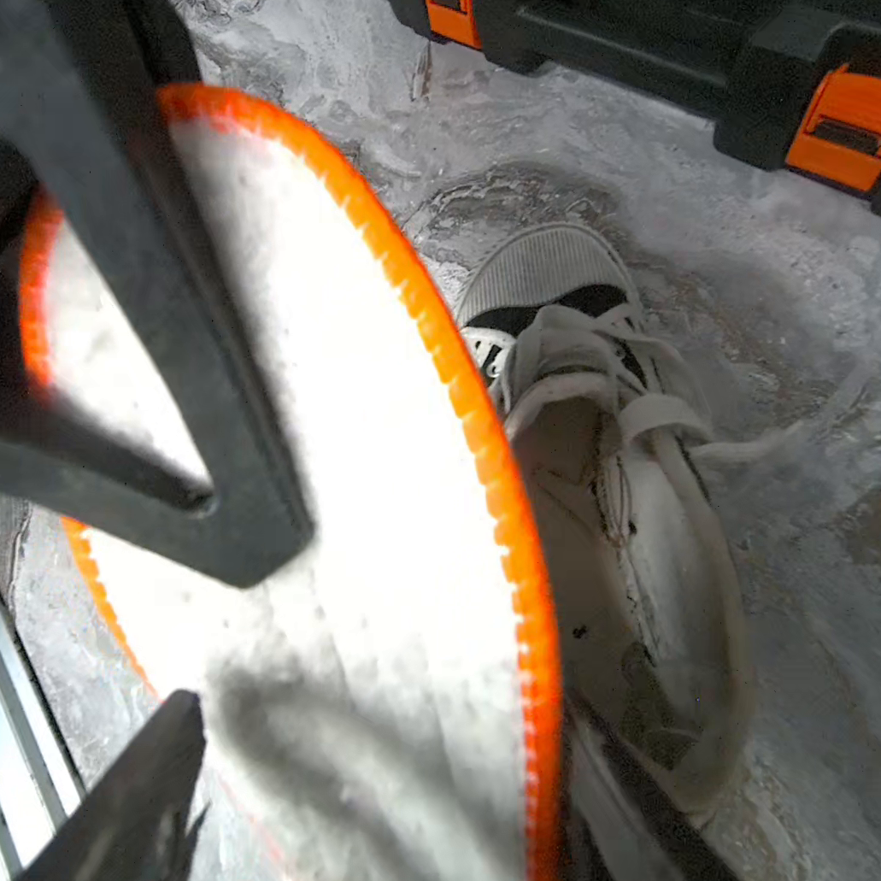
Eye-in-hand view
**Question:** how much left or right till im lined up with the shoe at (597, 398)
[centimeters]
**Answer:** right 7.1

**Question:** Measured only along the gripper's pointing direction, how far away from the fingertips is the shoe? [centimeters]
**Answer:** 10.4

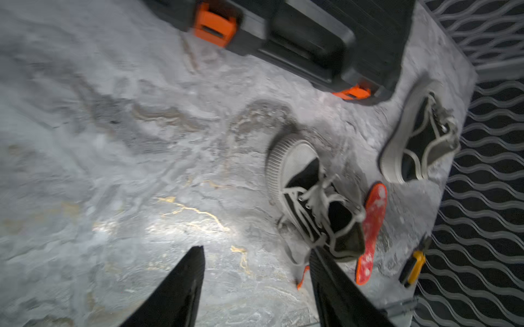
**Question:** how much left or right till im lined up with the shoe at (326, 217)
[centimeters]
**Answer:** right 9.6

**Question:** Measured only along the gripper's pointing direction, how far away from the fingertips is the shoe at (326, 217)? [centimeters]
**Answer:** 12.8

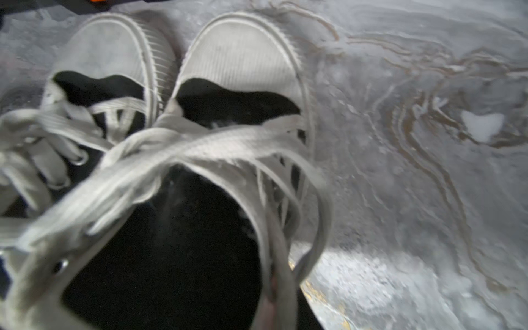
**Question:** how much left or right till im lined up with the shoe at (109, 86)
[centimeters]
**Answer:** left 11.8

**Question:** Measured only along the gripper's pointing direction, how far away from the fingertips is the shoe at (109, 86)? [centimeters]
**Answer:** 9.3

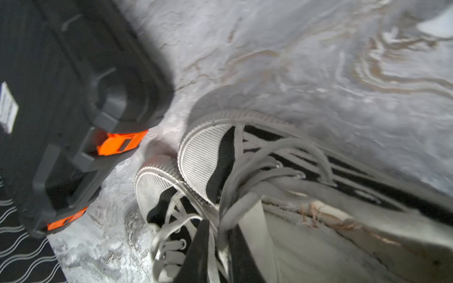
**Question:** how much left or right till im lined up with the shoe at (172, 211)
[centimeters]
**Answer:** left 5.8

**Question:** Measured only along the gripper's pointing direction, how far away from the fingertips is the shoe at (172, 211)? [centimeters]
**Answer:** 7.1

